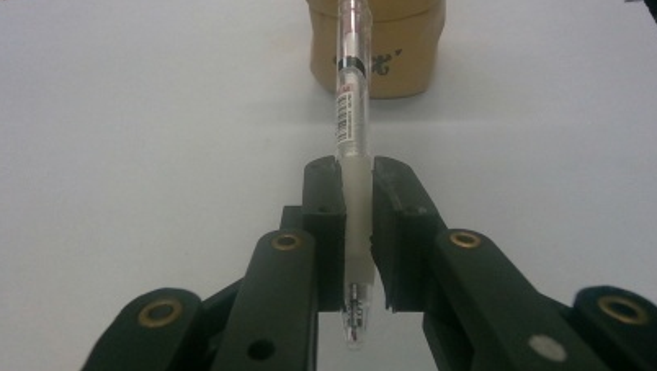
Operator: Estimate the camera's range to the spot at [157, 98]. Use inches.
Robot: 10.6 inches from the camera.
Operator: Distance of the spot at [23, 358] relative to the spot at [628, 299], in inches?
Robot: It's about 9.7 inches.
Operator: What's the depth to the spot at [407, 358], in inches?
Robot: Somewhere near 5.8 inches.
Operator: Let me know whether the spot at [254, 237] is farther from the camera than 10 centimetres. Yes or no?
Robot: Yes
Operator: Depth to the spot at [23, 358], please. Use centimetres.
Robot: The depth is 17.6 centimetres.
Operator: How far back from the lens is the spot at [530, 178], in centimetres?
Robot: Its depth is about 18.2 centimetres.
